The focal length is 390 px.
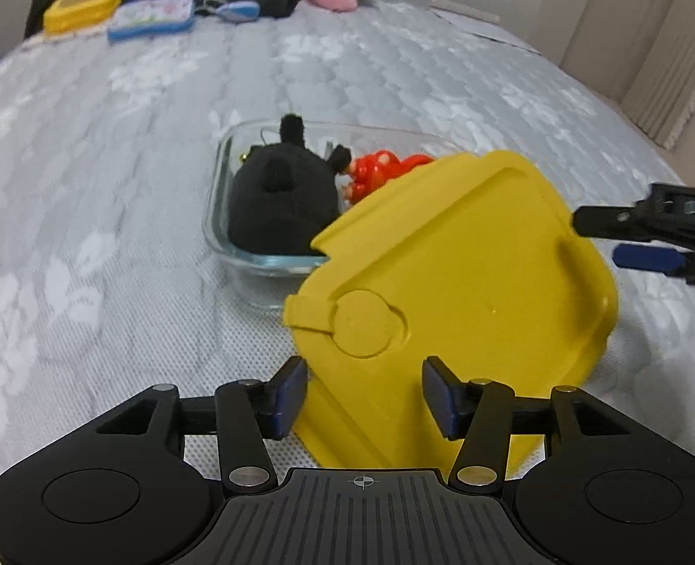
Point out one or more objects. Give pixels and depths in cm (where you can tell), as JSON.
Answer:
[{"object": "blue-rimmed case", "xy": [153, 16], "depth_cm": 47.0}, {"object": "yellow lid", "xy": [465, 265], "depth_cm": 19.4}, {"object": "clear glass container", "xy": [217, 234]}, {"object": "black plush toy", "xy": [285, 202], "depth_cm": 20.5}, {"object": "yellow round box", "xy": [80, 6]}]

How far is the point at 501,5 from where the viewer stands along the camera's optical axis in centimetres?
105.1

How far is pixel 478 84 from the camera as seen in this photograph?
0.574m

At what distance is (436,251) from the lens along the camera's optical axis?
7.53 inches

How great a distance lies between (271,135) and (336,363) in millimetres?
185

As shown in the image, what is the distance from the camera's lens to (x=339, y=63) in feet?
1.659

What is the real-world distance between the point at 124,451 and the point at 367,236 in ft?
0.478

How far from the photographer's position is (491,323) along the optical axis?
0.190 meters

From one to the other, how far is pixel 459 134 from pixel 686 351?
36.0cm

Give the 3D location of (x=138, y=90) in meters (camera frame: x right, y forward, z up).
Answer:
(-0.250, 0.369, 0.224)

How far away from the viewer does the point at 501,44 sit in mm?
885

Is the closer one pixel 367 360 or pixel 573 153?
pixel 367 360

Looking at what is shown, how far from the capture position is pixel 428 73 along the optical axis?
55.0 cm

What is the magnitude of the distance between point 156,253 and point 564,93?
0.890 meters

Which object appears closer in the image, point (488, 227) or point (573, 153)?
point (488, 227)

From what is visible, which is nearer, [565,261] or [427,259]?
[427,259]

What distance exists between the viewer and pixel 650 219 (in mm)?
142

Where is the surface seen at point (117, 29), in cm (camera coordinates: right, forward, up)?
(-38.5, 45.2, 41.0)
